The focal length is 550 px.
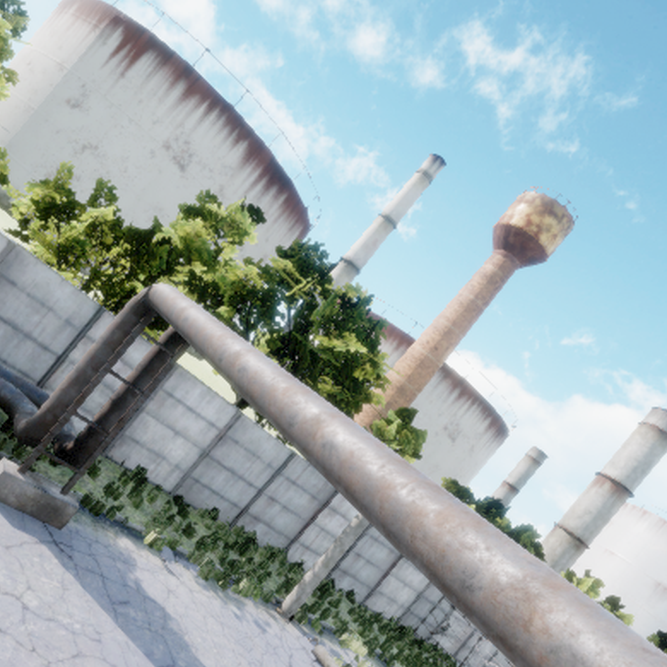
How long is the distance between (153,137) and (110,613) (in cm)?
7342

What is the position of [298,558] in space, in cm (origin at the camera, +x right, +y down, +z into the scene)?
(-150, 911, 2161)

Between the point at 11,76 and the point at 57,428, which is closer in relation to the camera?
the point at 57,428

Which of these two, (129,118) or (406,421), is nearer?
(406,421)

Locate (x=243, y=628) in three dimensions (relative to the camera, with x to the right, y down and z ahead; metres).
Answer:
(-2.27, 7.37, 13.04)

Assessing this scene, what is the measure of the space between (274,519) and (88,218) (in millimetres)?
12620

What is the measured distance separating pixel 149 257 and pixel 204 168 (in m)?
62.1

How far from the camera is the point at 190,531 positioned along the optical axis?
50.4 feet

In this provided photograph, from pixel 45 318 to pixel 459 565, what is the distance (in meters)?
13.9

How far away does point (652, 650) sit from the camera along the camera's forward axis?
2.92 meters

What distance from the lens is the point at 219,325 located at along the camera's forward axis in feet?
25.7

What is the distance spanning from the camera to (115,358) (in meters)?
10.3

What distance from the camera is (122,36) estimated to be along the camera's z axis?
72668mm

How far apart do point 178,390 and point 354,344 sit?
598 centimetres

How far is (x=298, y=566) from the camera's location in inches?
832

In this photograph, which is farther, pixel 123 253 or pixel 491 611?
pixel 123 253

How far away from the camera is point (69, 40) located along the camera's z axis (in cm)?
7387

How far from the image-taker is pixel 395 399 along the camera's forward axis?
219ft

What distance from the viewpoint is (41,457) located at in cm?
1234

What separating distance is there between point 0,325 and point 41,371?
170 centimetres

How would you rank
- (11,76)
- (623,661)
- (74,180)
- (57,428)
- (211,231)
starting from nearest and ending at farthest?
(623,661) < (57,428) < (11,76) < (211,231) < (74,180)

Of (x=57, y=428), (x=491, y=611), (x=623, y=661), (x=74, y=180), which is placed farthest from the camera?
(x=74, y=180)

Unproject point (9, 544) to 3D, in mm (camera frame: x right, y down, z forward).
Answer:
(-5726, 3728, 8717)
